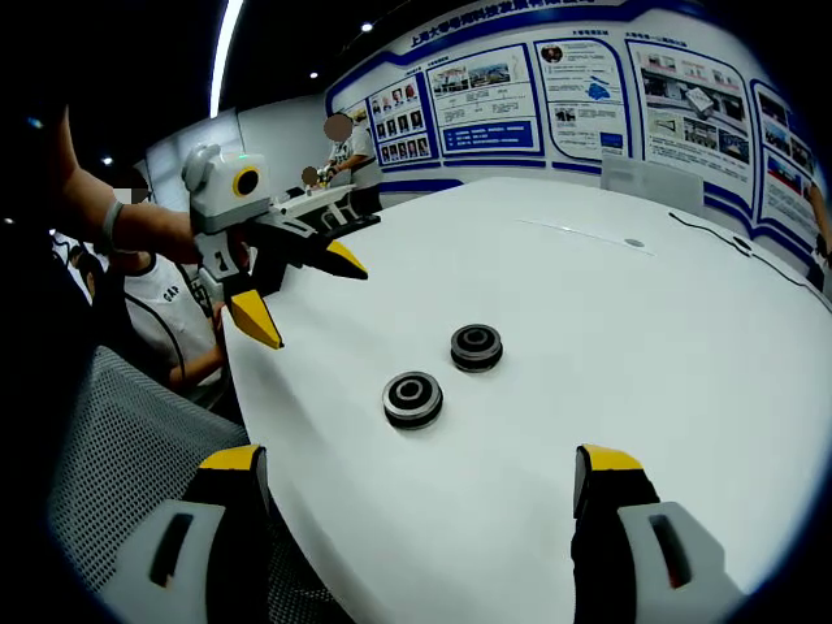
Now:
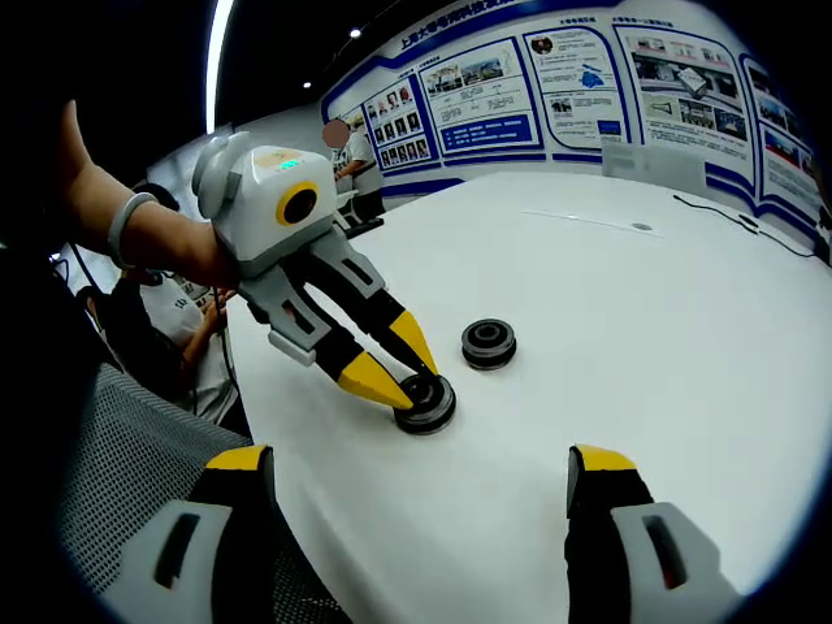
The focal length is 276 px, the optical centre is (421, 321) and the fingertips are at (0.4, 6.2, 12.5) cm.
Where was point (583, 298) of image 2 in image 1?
[570, 308]
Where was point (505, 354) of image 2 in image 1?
[491, 358]
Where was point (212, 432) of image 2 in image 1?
[207, 422]
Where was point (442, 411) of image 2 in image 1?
[430, 408]
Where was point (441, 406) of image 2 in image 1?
[429, 404]
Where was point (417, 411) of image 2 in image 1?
[406, 407]
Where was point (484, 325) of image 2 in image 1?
[473, 330]
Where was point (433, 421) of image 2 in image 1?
[421, 418]
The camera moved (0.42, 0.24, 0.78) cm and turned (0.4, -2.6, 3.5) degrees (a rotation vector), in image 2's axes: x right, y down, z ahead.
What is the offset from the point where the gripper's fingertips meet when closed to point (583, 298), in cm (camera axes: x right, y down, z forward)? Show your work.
In image 1: (570, 308)
Lens distortion: too large to triangulate
Estimated depth ~ 24.1 cm
Right of the camera ~ 16.2 cm
Down from the camera ~ -2.3 cm
From the fingertips = (right, down, depth) - fingertips = (16.2, -2.3, 24.1) - (0.4, 6.2, 12.5) = (15.8, -8.5, 11.6) cm
Would the fingertips close on that exact spot? no
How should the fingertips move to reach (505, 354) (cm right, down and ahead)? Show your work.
In image 1: (491, 358)
Lens distortion: small
With the camera's turn undone = (491, 358) rotated by (-0.4, 2.6, -3.5) degrees = (507, 356)
Shift in x = 507 - 505 = 2 px, too small to triangulate
Estimated depth ~ 19.5 cm
Right of the camera ~ 6.2 cm
Down from the camera ~ 2.4 cm
From the fingertips = (right, down, depth) - fingertips = (6.2, 2.4, 19.5) - (0.4, 6.2, 12.5) = (5.8, -3.8, 7.0) cm
Would the fingertips close on that exact spot? no
